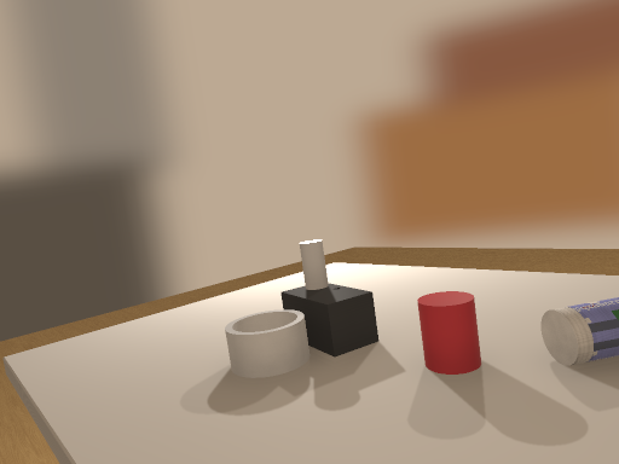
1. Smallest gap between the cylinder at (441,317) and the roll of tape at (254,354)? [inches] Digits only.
5.2
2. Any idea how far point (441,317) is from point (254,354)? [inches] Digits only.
7.8
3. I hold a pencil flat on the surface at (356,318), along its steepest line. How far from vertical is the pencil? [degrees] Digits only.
0
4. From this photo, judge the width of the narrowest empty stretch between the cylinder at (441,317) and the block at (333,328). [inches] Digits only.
3.3
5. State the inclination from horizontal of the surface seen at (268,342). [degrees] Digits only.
90
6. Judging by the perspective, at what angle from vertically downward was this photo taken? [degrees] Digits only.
85
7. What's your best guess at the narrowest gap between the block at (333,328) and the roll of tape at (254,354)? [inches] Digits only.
0.4
